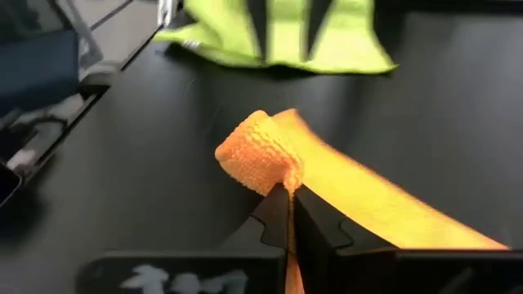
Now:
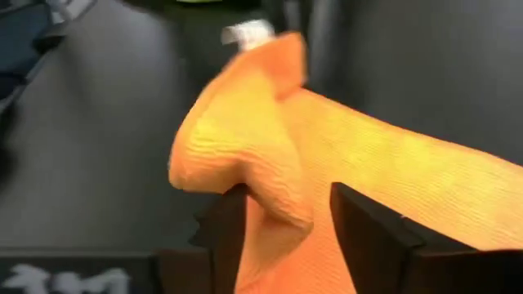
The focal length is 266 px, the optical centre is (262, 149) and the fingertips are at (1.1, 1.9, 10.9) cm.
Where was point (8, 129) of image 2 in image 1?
[43, 178]
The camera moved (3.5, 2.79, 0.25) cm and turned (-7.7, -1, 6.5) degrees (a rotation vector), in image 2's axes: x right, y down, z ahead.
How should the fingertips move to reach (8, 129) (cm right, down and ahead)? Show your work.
In image 1: (43, 178)
Lens distortion: small
Corrected for the turn = (43, 178) rotated by (7.7, 1, -6.5) degrees = (56, 166)
Parallax in x = 56 − 8 = 48 px
Pixels from centre = 56 − 262 = -206 px
Depth = (focal length × move right − pixels from centre × move ahead) ÷ parallax = (266 × 3.5 − (-206) × 0.25) ÷ 48 = (931 − (-51.5)) ÷ 48 = 982.5 ÷ 48 = 20.5 cm
Right of the camera ≈ -19.8 cm
Down from the camera ≈ -1.6 cm
From the fingertips = (right, down, depth) − fingertips = (-19.8, -1.6, 20.5) − (1.1, 1.9, 10.9) = (-20.9, -3.5, 9.6) cm
Between the fingers? no
